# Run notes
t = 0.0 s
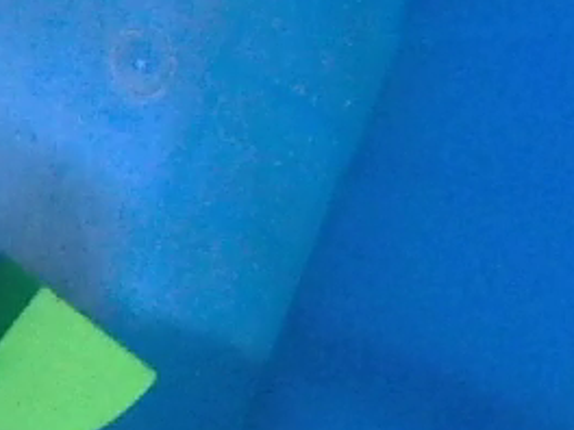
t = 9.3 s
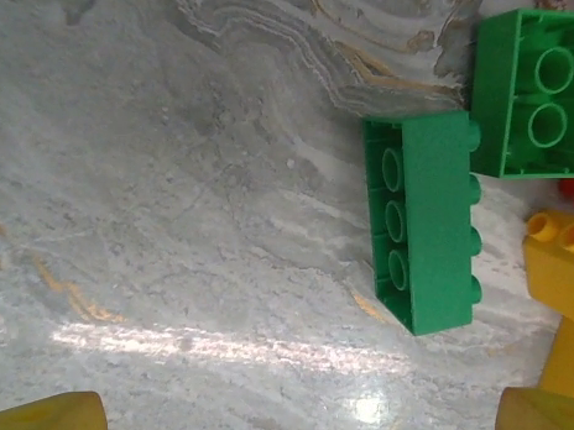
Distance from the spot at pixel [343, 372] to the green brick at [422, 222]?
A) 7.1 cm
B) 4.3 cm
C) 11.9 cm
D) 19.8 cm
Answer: A
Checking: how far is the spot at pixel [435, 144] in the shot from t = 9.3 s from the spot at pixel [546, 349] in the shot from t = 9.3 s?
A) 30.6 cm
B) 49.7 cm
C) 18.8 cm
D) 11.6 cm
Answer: D
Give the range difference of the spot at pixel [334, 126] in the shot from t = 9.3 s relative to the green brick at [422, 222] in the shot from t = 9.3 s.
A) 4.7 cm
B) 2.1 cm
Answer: B
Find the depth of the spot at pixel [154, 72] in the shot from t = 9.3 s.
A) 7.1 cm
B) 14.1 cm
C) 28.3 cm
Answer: B
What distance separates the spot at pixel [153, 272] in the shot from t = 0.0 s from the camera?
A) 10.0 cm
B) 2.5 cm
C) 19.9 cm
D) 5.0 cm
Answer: C
